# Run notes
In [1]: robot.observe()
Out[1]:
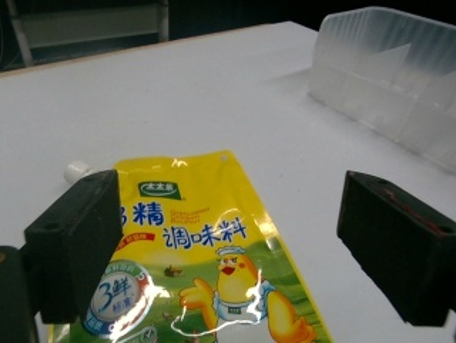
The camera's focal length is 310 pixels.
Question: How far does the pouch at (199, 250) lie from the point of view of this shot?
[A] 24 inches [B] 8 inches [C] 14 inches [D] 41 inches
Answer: [B] 8 inches

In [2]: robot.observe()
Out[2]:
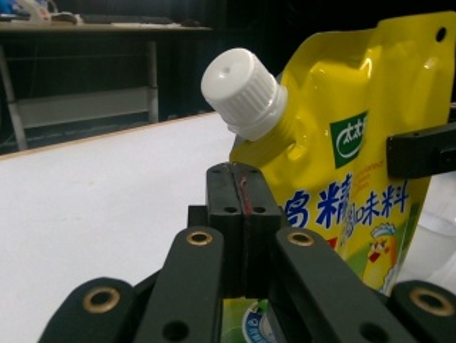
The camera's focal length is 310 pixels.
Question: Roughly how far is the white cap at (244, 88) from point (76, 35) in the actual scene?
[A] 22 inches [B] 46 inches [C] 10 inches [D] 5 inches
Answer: [B] 46 inches

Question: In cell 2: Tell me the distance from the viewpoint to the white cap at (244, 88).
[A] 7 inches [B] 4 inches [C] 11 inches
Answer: [B] 4 inches

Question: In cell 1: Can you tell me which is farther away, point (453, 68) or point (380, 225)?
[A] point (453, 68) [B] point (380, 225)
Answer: [A] point (453, 68)

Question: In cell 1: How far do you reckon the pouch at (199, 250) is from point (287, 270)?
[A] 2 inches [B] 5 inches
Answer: [A] 2 inches

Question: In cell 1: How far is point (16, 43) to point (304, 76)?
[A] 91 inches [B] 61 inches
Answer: [B] 61 inches

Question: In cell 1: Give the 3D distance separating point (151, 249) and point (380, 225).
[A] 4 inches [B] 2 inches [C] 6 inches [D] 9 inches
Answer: [C] 6 inches

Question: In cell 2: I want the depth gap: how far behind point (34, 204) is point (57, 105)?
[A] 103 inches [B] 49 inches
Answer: [B] 49 inches

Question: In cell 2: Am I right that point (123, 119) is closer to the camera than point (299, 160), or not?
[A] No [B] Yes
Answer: [A] No

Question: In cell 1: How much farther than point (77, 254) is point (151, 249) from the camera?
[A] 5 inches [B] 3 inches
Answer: [A] 5 inches

